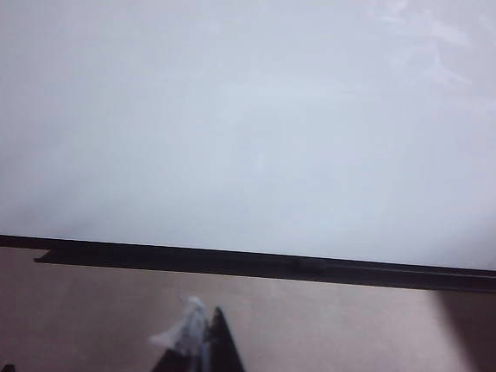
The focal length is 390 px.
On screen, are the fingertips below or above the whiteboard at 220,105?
below
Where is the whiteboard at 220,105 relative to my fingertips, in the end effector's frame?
left 1.8 centimetres, then down 5.7 centimetres, then forward 30.6 centimetres
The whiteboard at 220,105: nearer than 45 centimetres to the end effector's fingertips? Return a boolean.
true
